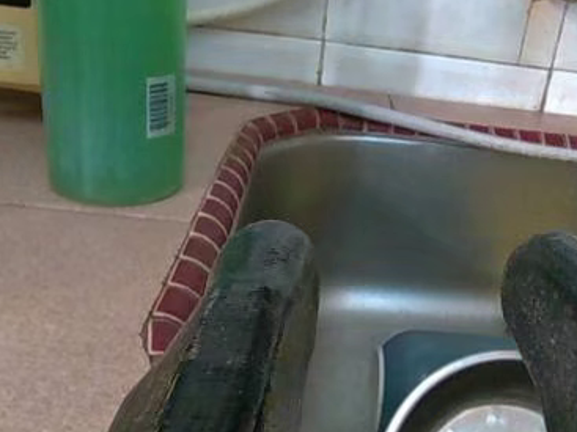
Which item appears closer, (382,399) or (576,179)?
(382,399)

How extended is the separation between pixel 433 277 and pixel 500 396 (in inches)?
6.65

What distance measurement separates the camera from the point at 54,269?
240mm

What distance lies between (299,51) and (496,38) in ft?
0.527

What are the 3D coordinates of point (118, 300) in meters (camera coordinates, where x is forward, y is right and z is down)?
(0.223, -0.057, 0.029)

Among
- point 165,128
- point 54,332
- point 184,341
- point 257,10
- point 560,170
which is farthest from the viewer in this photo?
point 257,10

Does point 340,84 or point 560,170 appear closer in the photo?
point 560,170

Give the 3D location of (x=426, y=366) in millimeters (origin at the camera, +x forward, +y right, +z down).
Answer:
(352, 78, 85)

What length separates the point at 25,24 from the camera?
0.341 metres

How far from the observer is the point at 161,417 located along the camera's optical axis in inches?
2.44

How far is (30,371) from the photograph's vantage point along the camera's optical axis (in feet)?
0.617

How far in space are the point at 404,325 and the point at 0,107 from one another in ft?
1.002

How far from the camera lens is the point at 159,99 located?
27.9cm

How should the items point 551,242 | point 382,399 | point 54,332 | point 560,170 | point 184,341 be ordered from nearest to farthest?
point 184,341 < point 551,242 < point 54,332 < point 382,399 < point 560,170

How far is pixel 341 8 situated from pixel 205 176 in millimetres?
235

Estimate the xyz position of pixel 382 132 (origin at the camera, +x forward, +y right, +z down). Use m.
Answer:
(0.454, 0.068, -0.060)

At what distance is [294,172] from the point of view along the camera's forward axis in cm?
42.8

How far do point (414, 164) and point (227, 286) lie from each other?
391mm

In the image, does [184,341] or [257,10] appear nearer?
[184,341]

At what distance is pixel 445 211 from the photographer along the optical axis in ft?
1.539

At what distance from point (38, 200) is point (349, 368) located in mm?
234

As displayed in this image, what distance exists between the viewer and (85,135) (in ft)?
0.909

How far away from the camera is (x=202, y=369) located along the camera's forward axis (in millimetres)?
66
